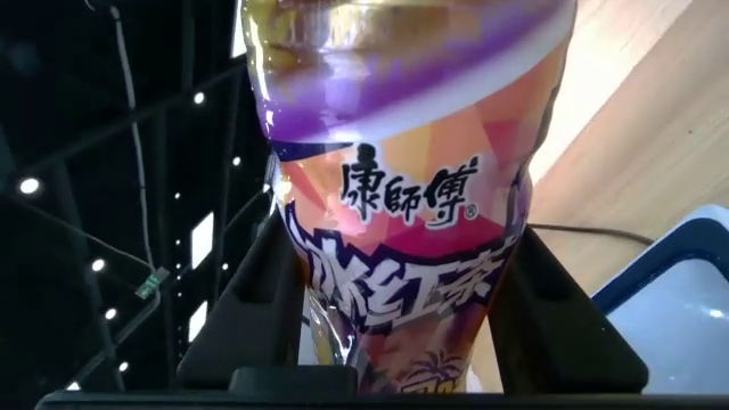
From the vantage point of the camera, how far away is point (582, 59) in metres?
0.414

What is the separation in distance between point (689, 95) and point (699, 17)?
9.4cm

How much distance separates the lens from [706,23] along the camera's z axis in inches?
12.69

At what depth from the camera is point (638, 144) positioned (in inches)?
13.27

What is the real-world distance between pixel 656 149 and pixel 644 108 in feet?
0.216

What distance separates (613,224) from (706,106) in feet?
0.356

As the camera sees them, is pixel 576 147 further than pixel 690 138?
Yes

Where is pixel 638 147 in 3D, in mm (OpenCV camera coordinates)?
(249, -52, 334)

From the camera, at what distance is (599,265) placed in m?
0.312

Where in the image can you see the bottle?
(398, 171)

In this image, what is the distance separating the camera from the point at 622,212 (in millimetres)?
314

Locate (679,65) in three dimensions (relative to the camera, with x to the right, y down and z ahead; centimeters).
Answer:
(28.3, -12.4, 33.1)

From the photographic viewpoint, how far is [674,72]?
0.334m

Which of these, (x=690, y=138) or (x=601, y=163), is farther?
(x=601, y=163)

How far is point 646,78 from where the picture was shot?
37.2 centimetres

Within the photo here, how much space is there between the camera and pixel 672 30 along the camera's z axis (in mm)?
366

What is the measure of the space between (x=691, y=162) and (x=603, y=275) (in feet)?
0.340
